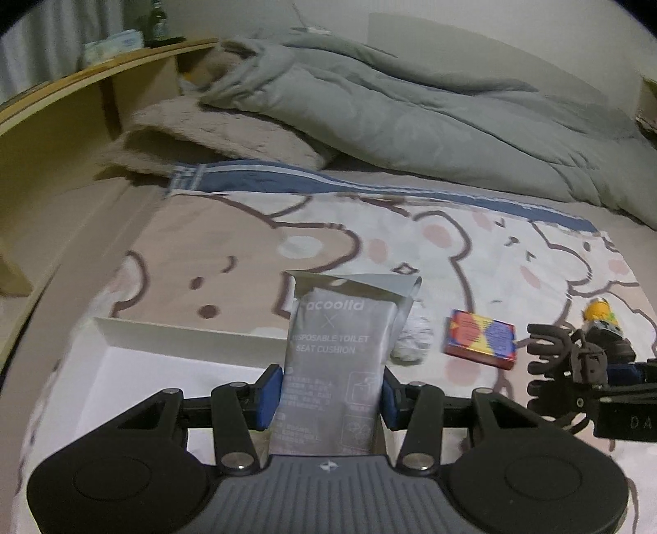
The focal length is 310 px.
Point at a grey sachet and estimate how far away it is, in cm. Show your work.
Position in the image: (335, 357)
Endpoints: (285, 366), (381, 386)
Span in pixels = √((381 − 285)² + (386 − 366)²) = 98 px
Real span ≈ 4.3 cm
Depth = focal length × real span / span in pixels = 310 × 4.3 / 98 = 13.6 cm
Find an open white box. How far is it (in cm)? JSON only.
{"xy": [184, 339], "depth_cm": 28.5}
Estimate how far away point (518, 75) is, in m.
0.760
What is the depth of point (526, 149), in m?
0.596
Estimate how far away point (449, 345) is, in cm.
33.2
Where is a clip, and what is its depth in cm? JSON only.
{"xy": [566, 381], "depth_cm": 16.9}
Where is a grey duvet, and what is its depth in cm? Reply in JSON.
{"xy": [410, 110], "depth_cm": 62.3}
